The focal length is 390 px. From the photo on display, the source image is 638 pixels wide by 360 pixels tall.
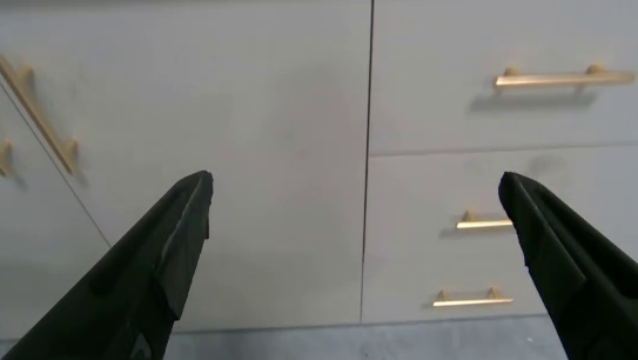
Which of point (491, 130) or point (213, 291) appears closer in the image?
point (491, 130)

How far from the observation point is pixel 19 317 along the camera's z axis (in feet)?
2.174

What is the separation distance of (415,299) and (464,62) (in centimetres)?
41.7

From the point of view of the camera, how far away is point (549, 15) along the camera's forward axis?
1.082ft

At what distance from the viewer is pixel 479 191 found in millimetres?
467

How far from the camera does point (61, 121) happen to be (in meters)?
0.398

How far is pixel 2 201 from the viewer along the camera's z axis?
46.8 centimetres

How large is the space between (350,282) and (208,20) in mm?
425

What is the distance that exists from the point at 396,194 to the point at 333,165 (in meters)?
0.092

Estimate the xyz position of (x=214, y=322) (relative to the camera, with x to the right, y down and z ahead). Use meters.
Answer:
(-0.188, 0.259, 0.689)

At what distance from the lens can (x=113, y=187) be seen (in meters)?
0.460

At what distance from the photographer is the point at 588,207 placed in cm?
49.5

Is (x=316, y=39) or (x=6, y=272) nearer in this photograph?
(x=316, y=39)

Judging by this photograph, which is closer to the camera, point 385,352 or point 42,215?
point 42,215

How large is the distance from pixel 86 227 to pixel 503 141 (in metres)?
0.527

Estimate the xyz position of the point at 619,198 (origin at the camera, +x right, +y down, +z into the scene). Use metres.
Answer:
(0.393, 0.024, 0.484)

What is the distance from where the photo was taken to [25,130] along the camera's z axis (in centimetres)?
40.3
